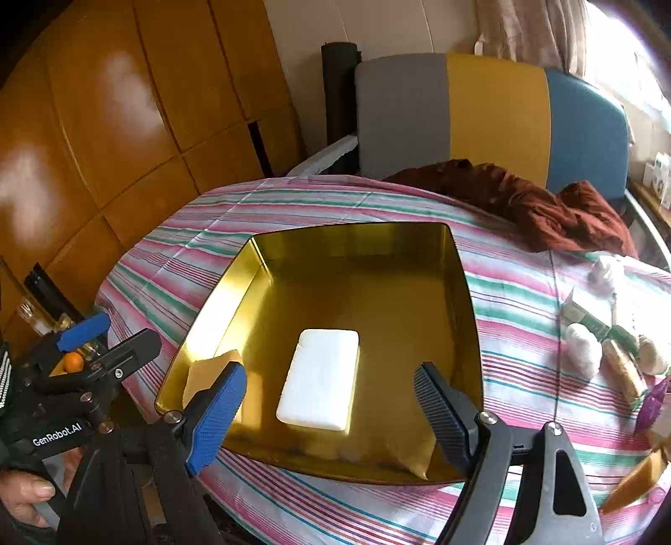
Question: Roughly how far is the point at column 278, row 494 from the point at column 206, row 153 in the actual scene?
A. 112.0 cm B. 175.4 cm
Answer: A

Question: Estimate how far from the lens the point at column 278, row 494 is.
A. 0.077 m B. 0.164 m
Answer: B

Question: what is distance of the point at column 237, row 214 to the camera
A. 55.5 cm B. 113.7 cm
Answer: A

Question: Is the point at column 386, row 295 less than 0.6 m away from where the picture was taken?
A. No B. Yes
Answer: B

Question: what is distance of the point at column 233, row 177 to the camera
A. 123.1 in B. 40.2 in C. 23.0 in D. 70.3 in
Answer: B

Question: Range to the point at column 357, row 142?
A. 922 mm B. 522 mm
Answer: A

